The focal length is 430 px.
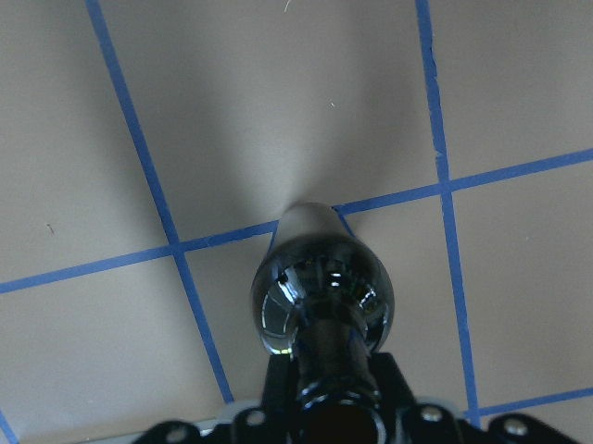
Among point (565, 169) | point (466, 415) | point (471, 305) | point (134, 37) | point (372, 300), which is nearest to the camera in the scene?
point (372, 300)

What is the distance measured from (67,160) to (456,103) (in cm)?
32.4

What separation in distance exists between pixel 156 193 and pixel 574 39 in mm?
358

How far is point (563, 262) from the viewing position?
0.387 metres

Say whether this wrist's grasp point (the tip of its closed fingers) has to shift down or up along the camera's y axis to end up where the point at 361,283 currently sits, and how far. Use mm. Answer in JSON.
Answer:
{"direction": "up", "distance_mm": 30}

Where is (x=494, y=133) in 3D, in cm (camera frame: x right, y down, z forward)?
(15.7, -7.0, 35.1)

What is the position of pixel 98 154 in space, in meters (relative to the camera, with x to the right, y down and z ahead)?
(-0.169, -0.054, 0.356)

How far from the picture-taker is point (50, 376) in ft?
1.401

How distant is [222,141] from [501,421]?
0.967ft

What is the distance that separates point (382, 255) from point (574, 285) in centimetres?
18.2

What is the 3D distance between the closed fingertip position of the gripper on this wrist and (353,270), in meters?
0.056

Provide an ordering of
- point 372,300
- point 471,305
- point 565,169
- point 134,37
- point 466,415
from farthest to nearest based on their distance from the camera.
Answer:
point 466,415
point 471,305
point 565,169
point 134,37
point 372,300

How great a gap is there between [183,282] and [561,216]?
34.2 centimetres

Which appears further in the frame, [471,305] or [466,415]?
[466,415]

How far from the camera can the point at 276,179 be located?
1.190 feet

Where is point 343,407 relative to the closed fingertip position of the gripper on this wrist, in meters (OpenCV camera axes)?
(0.001, -0.007, -0.039)

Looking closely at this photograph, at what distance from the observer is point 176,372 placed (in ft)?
1.396

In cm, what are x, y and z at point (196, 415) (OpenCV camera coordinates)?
(-10.9, 20.4, 44.3)

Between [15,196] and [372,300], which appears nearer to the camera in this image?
[372,300]

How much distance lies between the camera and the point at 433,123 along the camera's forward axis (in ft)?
1.142

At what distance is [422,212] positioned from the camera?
1.221 feet

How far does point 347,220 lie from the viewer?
1.229ft

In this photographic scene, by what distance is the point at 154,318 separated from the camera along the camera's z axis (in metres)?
0.406

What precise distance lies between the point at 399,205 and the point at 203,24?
21.5 cm

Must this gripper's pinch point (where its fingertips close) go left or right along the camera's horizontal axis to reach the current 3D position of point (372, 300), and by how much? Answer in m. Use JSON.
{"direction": "right", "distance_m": 0.022}

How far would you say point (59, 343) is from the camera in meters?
0.415
